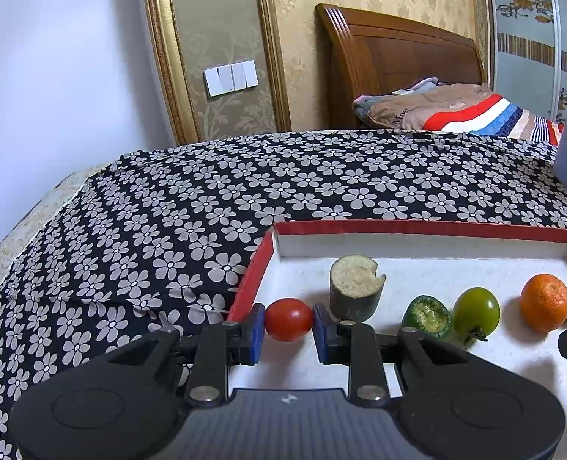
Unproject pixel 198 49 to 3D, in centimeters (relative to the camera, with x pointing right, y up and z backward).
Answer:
(-25.0, 53.3, -68.8)

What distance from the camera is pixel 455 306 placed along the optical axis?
0.152 metres

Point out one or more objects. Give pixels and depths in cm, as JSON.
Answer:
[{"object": "green tomato", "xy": [476, 310], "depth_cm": 13.8}, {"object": "red-rimmed white tray", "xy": [424, 228], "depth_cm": 20.0}, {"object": "red tomato", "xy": [289, 318], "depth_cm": 13.1}]

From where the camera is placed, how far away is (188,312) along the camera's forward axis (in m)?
0.194

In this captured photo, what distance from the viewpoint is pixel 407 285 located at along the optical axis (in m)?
0.194

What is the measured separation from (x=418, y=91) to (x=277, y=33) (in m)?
0.707

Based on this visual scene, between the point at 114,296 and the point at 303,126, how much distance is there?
98.8 centimetres

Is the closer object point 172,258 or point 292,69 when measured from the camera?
point 172,258

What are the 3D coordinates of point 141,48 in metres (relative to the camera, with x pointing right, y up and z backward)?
(-0.427, 0.553, -0.649)

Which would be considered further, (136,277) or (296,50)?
(296,50)

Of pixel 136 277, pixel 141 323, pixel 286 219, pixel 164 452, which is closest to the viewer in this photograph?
pixel 164 452

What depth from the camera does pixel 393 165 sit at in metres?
0.358

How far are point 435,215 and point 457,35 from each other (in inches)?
84.50

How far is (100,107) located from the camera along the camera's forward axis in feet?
2.148

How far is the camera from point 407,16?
1.141 metres

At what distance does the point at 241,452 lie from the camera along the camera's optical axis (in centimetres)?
4.1

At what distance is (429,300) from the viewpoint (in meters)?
0.152

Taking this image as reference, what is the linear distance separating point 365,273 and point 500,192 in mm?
270
